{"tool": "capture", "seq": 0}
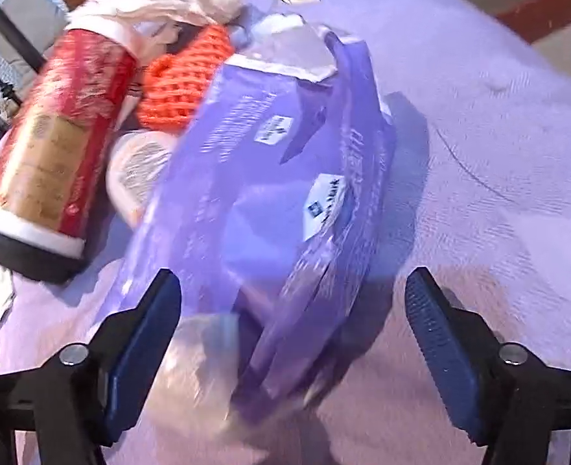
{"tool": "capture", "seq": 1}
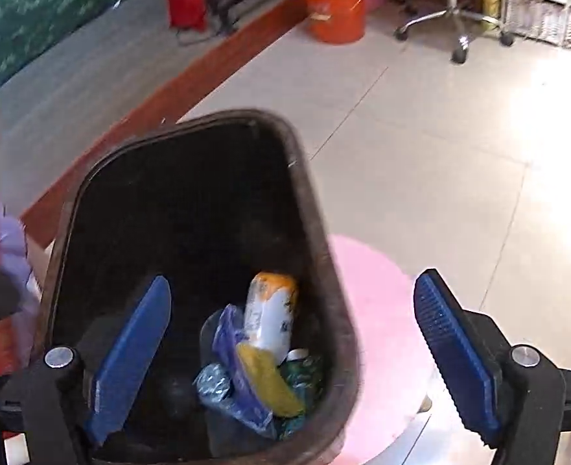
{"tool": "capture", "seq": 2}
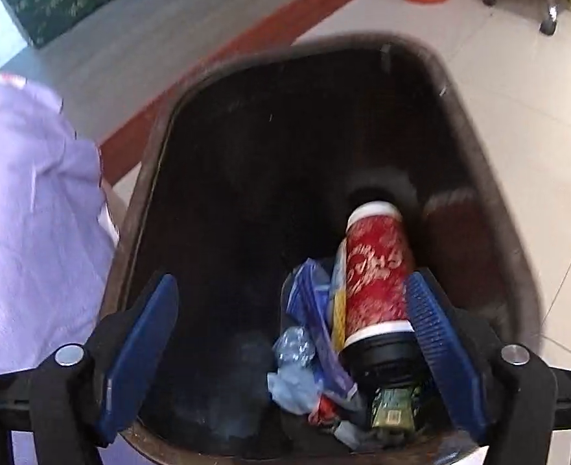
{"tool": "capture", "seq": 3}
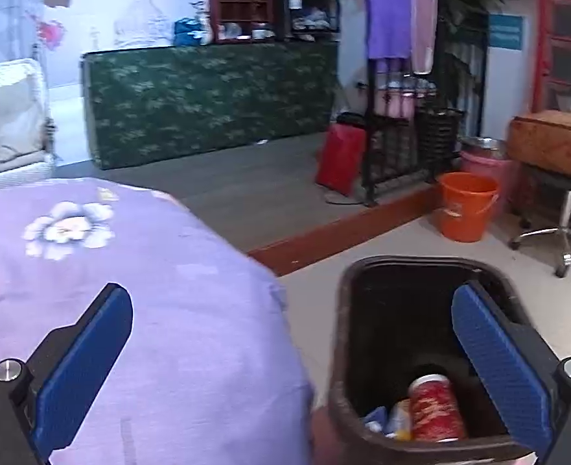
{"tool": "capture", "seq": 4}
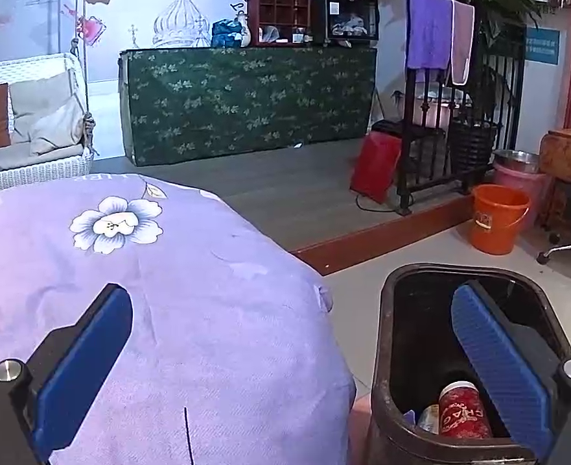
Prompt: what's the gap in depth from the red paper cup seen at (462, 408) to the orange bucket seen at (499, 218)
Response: It's 1112 mm farther away.

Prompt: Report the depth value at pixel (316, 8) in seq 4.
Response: Maybe 2754 mm.

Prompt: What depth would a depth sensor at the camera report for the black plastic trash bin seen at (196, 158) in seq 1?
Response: Its depth is about 369 mm.

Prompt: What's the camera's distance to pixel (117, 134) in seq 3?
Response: Depth: 2259 mm.

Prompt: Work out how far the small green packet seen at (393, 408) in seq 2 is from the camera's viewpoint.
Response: About 341 mm.

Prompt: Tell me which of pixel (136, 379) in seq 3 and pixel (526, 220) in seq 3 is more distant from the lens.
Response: That's pixel (526, 220) in seq 3.

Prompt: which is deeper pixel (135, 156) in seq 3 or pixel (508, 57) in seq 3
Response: The farther one is pixel (135, 156) in seq 3.

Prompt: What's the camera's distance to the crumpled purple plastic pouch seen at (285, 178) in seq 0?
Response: I'd say 145 mm.

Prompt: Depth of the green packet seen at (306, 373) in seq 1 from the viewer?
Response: Approximately 434 mm.

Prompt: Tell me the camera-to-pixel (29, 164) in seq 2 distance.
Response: Roughly 231 mm from the viewpoint.

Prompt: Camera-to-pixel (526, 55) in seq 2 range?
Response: Maybe 1027 mm.

